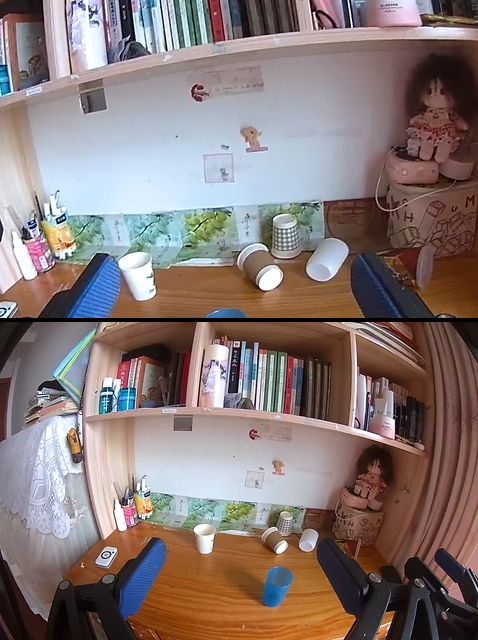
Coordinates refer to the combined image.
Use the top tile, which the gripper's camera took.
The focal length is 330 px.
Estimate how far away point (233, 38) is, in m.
0.55
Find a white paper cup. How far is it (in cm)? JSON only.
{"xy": [137, 276], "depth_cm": 60.0}
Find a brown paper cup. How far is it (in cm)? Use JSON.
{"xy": [260, 265], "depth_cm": 61.4}
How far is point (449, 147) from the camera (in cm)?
56.1
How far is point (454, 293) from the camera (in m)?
0.48
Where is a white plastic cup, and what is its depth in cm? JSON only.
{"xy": [326, 259], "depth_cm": 60.5}
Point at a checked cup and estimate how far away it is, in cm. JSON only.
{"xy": [286, 235], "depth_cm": 70.8}
